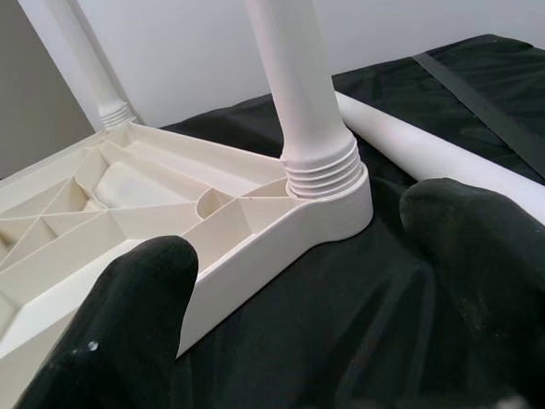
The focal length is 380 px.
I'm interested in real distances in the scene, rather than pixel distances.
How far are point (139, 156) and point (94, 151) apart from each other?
7.5cm

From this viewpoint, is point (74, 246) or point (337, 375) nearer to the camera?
point (337, 375)

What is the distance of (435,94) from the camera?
14.72 inches

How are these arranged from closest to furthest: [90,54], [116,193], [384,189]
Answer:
[384,189] < [116,193] < [90,54]

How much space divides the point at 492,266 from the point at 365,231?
0.15 m

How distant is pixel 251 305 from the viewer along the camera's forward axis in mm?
192

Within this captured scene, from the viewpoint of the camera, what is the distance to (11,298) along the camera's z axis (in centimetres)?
24.7

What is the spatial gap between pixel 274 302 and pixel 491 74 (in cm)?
33.9

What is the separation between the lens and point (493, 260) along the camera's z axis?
69 millimetres

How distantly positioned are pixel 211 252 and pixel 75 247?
114 mm

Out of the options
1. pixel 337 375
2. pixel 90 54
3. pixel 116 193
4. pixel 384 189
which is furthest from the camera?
pixel 90 54

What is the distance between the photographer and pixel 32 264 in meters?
0.25

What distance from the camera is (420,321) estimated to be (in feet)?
0.52

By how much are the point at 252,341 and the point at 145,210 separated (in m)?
0.14

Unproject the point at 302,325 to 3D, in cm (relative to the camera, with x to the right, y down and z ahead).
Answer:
(1.4, 5.5, 17.2)

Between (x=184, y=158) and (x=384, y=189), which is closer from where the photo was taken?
(x=384, y=189)

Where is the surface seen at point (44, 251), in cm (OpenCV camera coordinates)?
(-15.8, 3.2, 25.6)

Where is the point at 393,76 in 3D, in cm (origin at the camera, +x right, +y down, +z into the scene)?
(14.1, -14.8, 43.6)

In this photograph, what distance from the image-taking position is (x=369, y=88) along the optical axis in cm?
42.8

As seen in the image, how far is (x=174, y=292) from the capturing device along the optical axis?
85mm

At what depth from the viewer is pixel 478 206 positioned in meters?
0.08

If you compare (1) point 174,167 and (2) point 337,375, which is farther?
(1) point 174,167

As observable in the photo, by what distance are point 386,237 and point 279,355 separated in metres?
0.09
